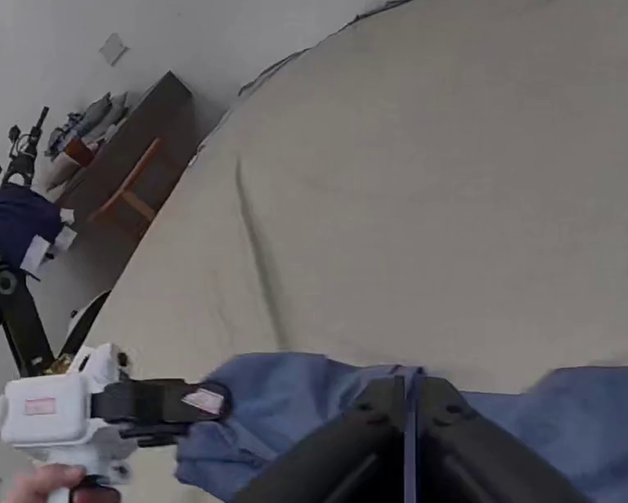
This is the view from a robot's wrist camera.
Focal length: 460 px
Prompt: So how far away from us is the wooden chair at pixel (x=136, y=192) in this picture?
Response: Approximately 1668 mm.

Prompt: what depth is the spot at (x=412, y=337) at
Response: Approximately 453 mm.

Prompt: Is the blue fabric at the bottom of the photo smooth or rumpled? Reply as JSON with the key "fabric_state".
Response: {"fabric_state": "rumpled"}

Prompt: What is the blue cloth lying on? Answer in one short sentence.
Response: The blue cloth is lying on a large beige fabric-covered surface.

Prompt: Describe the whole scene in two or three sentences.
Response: A large surface covered in beige fabric fills most of the tilted view, with dark gripper jaws over a blue cloth at the bottom. At the lower left, a hand holds a white device with a dark gripper that reaches the cloth. Behind it are a pale wall, a wooden chair and a dark piece of furniture with items piled on top.

